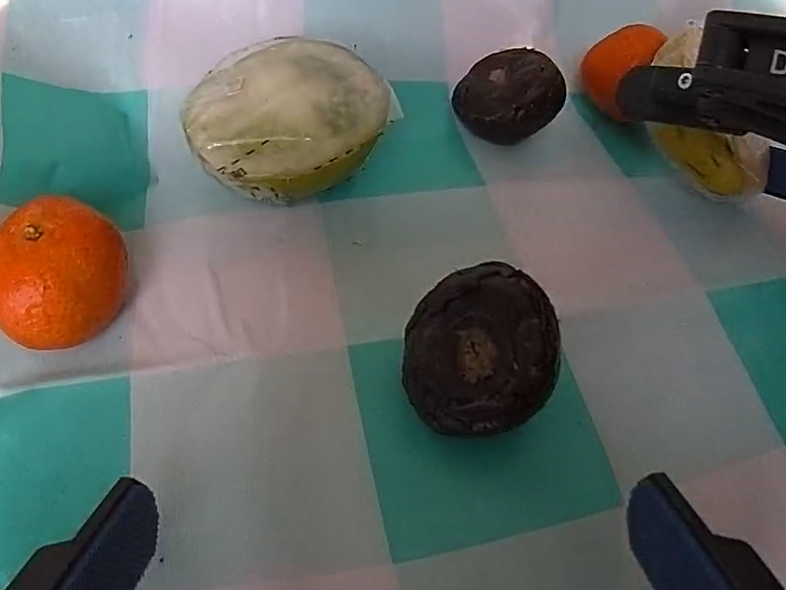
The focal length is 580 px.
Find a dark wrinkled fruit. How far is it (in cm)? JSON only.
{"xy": [482, 350], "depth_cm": 12.3}
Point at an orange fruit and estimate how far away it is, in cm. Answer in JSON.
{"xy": [56, 261], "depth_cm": 12.2}
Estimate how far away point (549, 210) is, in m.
0.184
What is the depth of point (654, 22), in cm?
22.8
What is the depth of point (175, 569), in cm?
10.9
